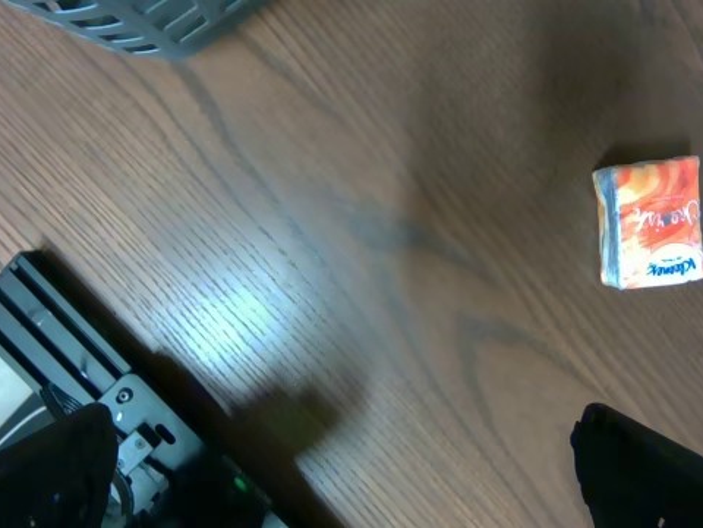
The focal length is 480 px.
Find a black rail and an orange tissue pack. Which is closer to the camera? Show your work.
Black rail: pixel (60, 345), depth ≈ 30.9 cm
Orange tissue pack: pixel (652, 220), depth ≈ 27.0 cm
Compare the depths: 27.0 < 30.9
Closer to the camera: orange tissue pack
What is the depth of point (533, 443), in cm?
31.6
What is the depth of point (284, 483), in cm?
32.7
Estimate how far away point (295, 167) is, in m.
0.311
